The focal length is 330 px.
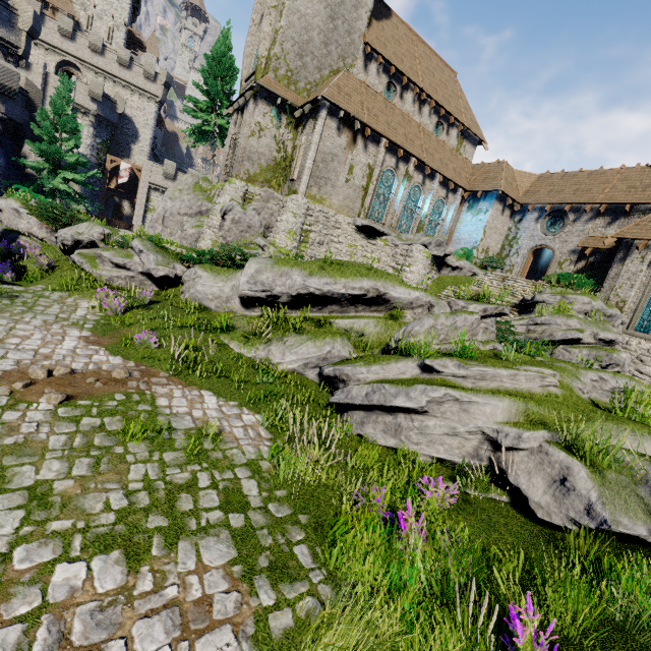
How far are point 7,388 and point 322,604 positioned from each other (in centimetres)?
619

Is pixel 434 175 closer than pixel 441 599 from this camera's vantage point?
No

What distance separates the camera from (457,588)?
11.2 feet

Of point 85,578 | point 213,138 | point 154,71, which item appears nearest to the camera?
point 85,578

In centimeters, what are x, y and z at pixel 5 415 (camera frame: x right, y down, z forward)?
(-491, 138, 500)

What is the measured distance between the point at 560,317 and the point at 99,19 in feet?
239

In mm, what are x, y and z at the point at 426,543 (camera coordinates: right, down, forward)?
(1420, 3061, 4566)

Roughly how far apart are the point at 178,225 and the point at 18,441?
2246 centimetres

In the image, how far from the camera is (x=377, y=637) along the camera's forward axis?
3299 millimetres

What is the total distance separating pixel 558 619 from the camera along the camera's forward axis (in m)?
3.69

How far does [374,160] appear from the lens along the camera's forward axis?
22.6 meters

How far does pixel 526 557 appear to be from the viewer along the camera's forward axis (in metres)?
4.68

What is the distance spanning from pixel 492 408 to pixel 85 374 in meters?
8.33

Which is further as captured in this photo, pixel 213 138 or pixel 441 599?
pixel 213 138

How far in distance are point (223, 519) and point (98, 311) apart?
913 centimetres

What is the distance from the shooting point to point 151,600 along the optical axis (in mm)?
3156

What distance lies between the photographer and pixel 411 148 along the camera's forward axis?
2373 centimetres

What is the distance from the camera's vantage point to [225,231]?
20172 millimetres

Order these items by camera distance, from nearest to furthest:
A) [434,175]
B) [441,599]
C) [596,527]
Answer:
[441,599]
[596,527]
[434,175]

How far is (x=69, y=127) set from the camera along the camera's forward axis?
24.0 meters

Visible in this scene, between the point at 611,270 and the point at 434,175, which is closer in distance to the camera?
the point at 611,270

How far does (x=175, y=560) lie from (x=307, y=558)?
1.55 meters

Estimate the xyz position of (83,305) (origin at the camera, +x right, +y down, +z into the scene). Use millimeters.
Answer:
(-7955, -653, 10719)
